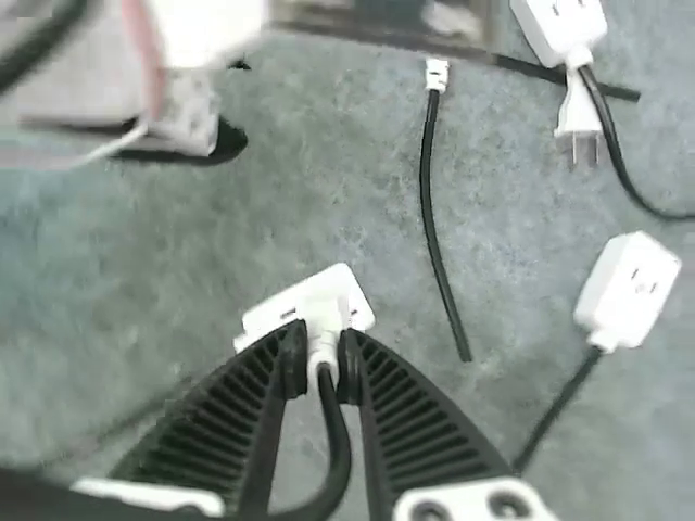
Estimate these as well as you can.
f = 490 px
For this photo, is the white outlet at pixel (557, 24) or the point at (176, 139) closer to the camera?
Should be the point at (176, 139).

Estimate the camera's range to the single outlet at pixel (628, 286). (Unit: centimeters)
Roughly 23.0 centimeters.

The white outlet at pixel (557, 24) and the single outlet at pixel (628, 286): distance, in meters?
It's about 0.126 meters.

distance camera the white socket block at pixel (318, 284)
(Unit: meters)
Estimated at 0.202 meters.

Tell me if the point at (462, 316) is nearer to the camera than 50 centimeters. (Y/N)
Y

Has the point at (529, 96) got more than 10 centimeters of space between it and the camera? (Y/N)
Y

